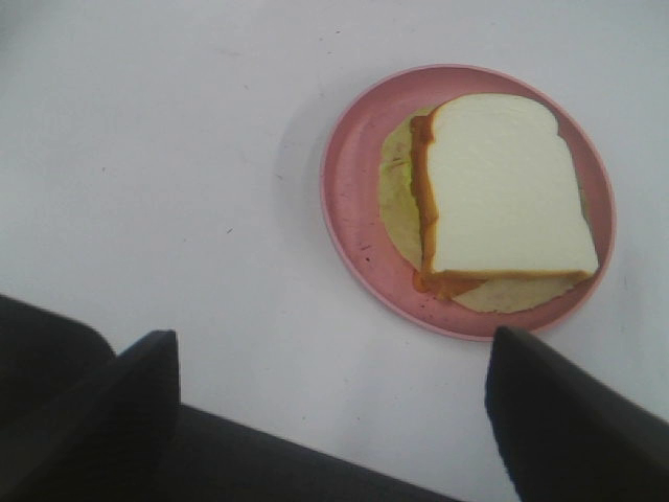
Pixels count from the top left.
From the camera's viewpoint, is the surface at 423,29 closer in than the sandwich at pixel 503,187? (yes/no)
no
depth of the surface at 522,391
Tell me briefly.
Around 10.3 cm.
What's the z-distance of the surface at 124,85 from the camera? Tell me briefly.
The camera is 40.1 cm from the surface at 124,85.
